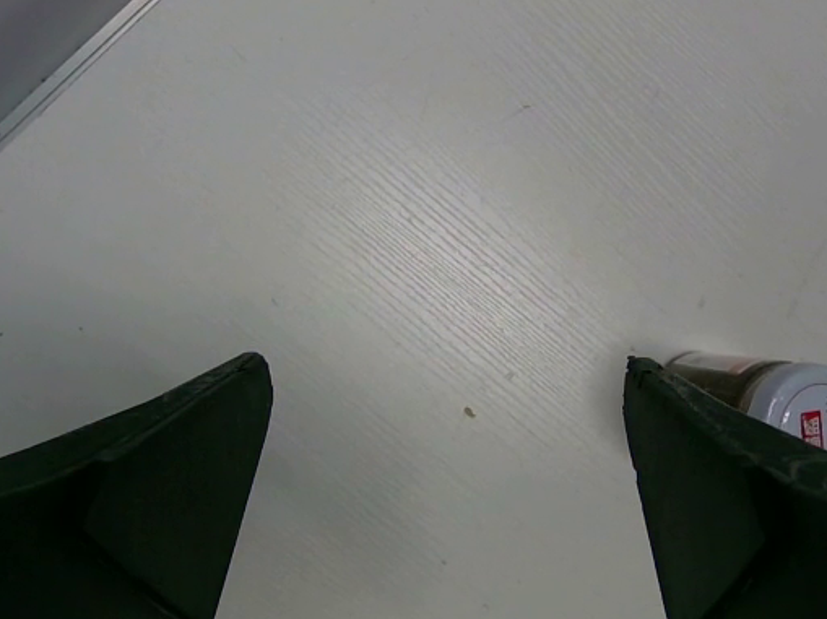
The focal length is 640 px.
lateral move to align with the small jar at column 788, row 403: right 0.15 m
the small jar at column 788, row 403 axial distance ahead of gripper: 0.06 m
